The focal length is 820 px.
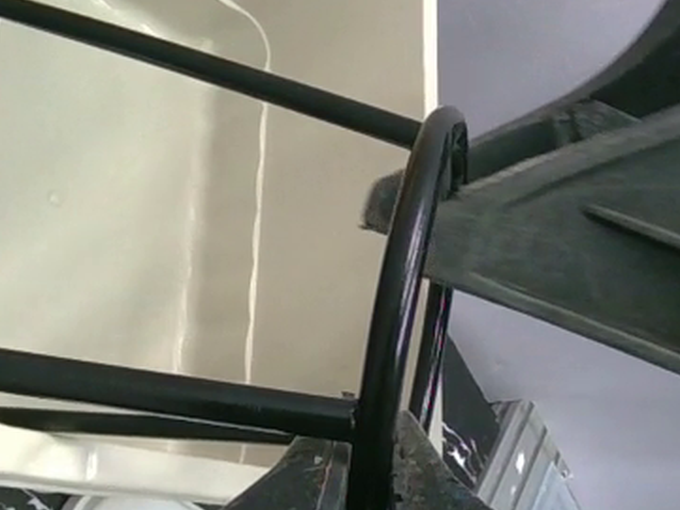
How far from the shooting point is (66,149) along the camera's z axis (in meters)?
0.40

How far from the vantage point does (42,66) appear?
40.0 centimetres

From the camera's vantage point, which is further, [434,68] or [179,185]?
[179,185]

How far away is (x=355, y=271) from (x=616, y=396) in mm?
351

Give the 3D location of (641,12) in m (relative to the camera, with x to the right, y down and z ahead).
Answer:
(0.179, -0.143, 0.484)

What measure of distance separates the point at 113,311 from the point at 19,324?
48 mm

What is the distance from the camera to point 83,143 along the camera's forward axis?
0.41 meters

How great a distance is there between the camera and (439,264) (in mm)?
156

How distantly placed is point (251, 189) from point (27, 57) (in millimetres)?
125

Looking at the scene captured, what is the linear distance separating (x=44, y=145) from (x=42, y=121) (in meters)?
0.01

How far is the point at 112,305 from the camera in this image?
39.8 cm

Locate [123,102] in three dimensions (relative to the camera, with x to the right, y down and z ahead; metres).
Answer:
(-0.111, -0.078, 0.432)

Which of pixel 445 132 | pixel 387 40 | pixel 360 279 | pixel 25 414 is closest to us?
pixel 445 132

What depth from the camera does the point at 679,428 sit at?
63.2 cm

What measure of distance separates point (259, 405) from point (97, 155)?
314 millimetres

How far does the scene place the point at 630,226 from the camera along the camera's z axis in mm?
156

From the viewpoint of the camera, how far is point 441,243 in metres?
0.16

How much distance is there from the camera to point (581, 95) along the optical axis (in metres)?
0.22

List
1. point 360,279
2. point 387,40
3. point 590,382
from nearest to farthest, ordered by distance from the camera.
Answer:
point 360,279
point 387,40
point 590,382

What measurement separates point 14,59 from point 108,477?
0.794 feet

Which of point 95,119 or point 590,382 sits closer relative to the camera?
point 95,119

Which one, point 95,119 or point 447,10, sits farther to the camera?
point 447,10

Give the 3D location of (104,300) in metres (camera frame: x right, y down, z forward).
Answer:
(-0.112, 0.022, 0.395)
